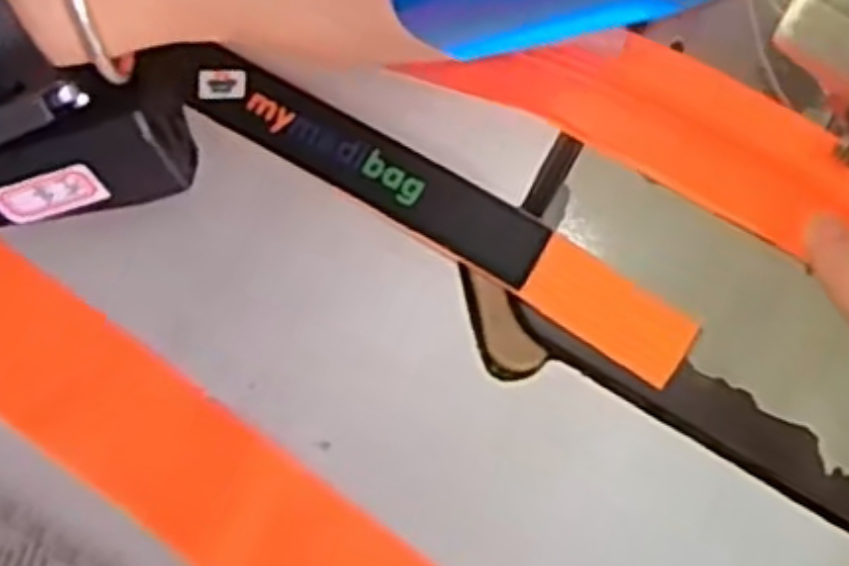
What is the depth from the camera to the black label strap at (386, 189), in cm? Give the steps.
Opposite edges: (160, 49), (684, 365)
Actual span parallel to the image plane ≈ 15.8 cm
Span in the image = √((684 - 160)² + (365 - 49)²) = 612 px
Focal length ≈ 1110 px
Distance from the camera = focal length × actual span / span in the image = 1110 × 15.8 / 612 = 28.7 cm
